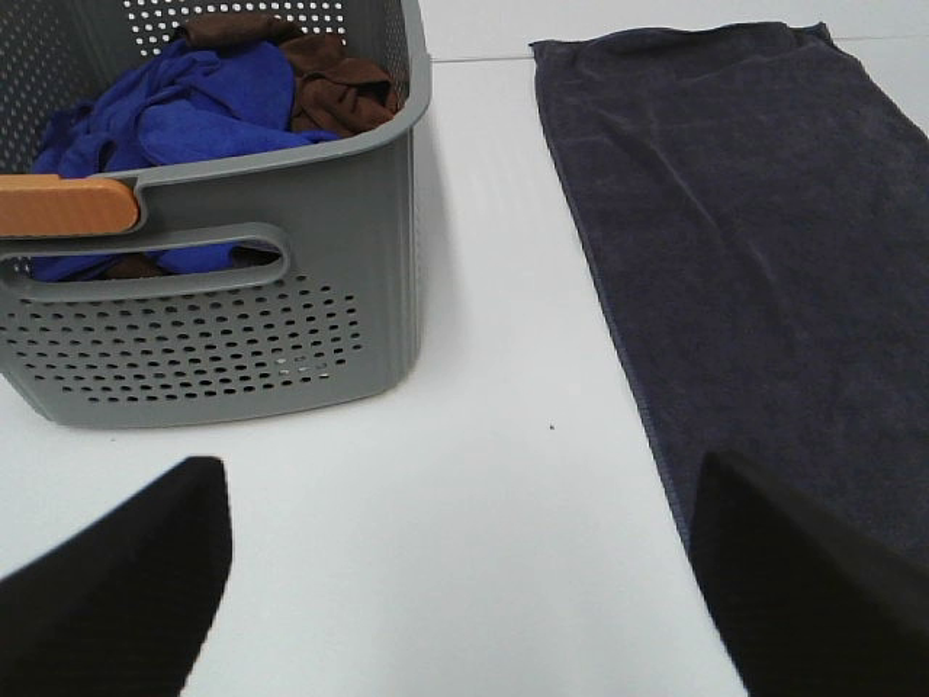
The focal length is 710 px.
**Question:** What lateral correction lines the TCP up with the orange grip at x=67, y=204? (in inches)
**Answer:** Around 5.7 in to the left.

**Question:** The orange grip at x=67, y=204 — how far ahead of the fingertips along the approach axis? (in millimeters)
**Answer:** 168 mm in the pointing direction.

